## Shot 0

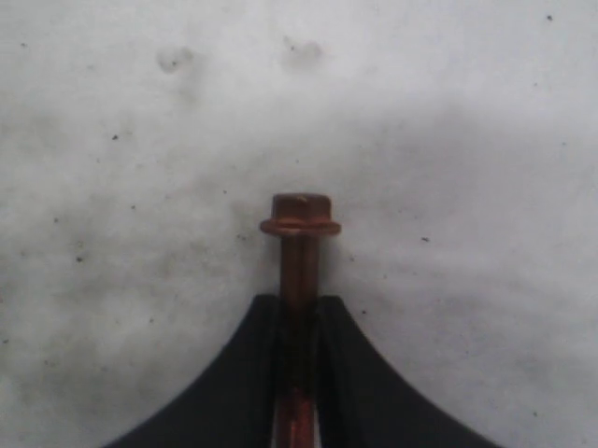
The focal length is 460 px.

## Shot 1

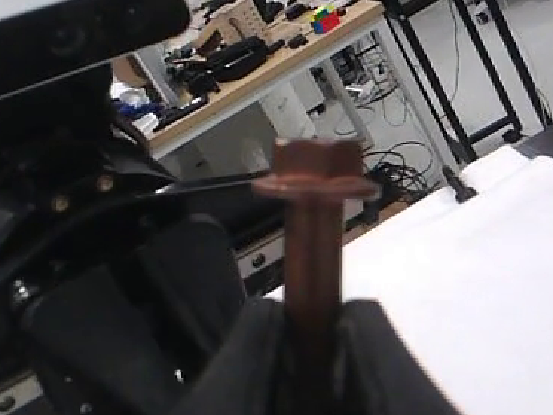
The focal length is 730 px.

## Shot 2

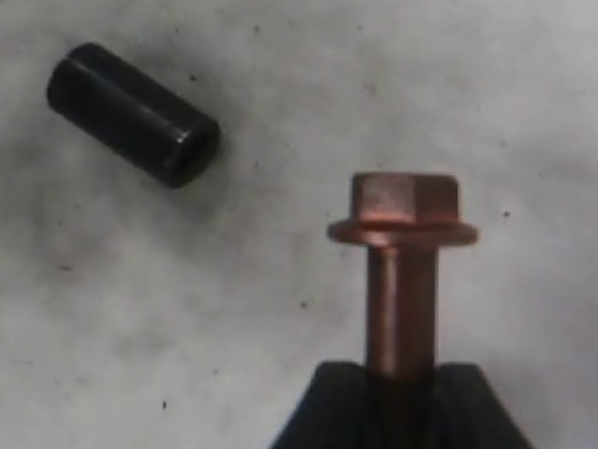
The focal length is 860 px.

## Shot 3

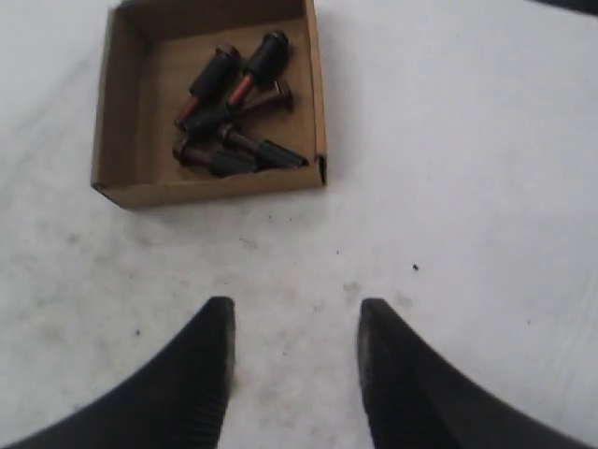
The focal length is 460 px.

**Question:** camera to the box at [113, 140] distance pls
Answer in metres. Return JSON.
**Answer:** {"result_m": 0.322}

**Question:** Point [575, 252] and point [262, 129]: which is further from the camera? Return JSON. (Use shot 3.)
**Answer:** {"result": "point [262, 129]"}

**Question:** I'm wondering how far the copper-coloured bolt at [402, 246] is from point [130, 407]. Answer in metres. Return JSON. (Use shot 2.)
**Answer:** {"result_m": 0.130}

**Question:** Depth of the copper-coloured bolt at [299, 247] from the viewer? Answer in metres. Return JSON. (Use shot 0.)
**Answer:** {"result_m": 0.109}

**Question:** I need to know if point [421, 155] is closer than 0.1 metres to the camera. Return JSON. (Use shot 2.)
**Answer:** {"result": false}

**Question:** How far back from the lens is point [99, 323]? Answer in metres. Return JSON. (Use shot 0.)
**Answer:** {"result_m": 0.120}

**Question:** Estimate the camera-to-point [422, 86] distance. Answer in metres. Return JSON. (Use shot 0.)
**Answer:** {"result_m": 0.128}

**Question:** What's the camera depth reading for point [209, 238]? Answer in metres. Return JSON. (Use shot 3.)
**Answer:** {"result_m": 0.316}

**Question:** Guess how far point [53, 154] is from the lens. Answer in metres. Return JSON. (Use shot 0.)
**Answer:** {"result_m": 0.118}

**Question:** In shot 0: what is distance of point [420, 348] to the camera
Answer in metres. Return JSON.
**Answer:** {"result_m": 0.128}

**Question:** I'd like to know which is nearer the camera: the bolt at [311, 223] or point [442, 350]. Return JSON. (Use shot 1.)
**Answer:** {"result": "bolt at [311, 223]"}

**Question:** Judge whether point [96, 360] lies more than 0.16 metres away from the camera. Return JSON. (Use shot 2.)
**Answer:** {"result": true}

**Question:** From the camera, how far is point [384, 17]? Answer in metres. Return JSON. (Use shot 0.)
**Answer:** {"result_m": 0.126}

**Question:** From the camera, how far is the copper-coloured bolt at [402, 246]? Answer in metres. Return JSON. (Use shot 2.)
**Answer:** {"result_m": 0.106}

